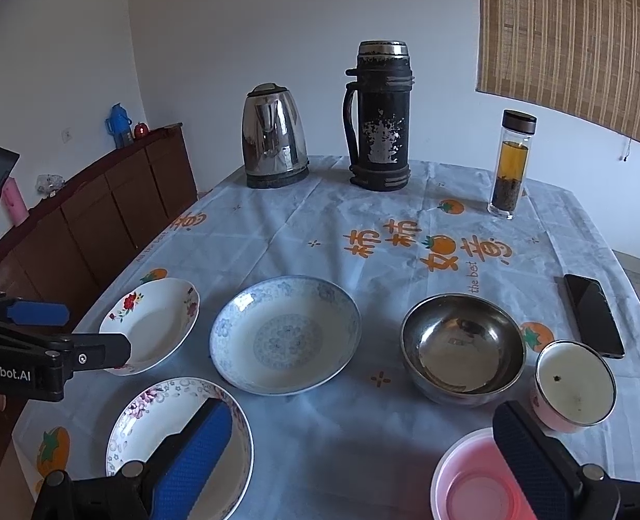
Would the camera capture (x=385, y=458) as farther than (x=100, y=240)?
No

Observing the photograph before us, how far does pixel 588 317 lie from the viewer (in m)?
0.326

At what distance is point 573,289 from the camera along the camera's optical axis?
37.4cm

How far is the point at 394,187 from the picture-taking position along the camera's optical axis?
669 millimetres

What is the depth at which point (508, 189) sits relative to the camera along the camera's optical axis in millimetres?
531

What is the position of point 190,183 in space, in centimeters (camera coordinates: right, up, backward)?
(-111.9, 68.5, -254.3)

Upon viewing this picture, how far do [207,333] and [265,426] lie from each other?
0.160 m

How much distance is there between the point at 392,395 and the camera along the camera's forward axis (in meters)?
0.296

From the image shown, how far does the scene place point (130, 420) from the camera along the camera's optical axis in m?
0.272

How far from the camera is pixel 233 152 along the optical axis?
2304 millimetres

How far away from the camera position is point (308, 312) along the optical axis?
0.394 meters

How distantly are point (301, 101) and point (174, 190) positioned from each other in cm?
123.5

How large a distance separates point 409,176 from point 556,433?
0.589 meters

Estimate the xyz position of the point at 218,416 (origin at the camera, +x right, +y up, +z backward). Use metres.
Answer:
(-0.039, -0.056, -0.104)

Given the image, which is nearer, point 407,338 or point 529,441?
point 529,441

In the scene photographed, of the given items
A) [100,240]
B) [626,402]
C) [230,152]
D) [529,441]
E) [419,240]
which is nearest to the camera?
[529,441]

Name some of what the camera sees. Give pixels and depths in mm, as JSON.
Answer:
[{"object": "phone", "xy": [594, 316], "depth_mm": 326}, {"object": "small enamel bowl", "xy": [573, 384], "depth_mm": 257}, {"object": "red plastic bowl", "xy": [482, 498], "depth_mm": 191}]

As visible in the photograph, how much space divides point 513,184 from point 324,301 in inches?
17.04
